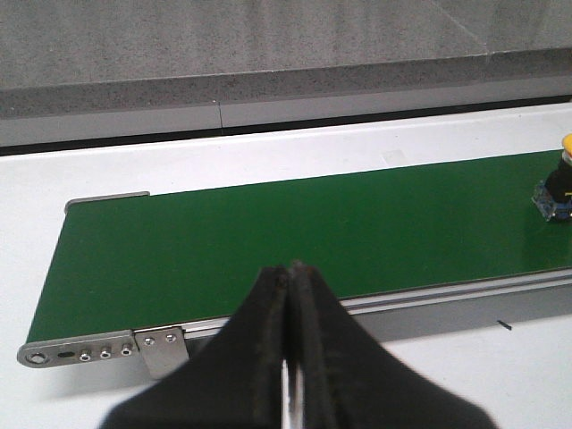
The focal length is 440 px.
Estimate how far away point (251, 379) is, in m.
0.07
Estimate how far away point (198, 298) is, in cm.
34.2
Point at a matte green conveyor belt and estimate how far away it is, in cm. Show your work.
Pixel: (159, 259)
Edges: (49, 273), (537, 211)
Apparent span = sqrt((537 - 49)**2 + (273 - 211)**2) = 492 px
True span ~ 42.9 cm
Depth = focal length * true span / apparent span = 440 * 42.9 / 492 = 38.4 cm
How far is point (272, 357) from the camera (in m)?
0.07
